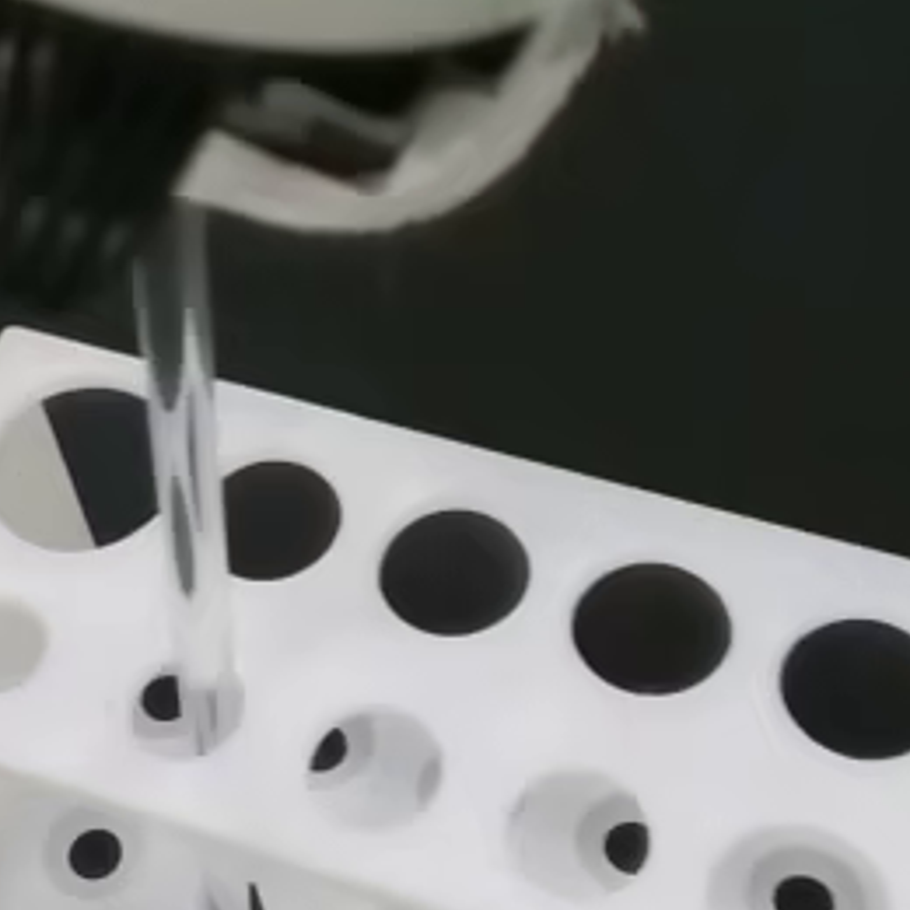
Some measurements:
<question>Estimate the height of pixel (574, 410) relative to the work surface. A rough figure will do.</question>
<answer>It's 0 millimetres up.</answer>
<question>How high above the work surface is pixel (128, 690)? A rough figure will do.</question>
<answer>It's 89 millimetres up.</answer>
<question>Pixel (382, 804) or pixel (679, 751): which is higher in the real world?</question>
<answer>It's pixel (679, 751).</answer>
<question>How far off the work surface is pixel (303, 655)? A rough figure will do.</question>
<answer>It's 89 millimetres up.</answer>
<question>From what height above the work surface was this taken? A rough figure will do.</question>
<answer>It's 364 millimetres up.</answer>
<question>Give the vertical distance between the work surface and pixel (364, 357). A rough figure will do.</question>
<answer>It's 0 millimetres up.</answer>
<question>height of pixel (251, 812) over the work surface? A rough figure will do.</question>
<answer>Its height is 90 millimetres.</answer>
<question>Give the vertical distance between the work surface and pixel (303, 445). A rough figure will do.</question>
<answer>It's 89 millimetres up.</answer>
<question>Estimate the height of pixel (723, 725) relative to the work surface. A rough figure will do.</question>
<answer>It's 90 millimetres up.</answer>
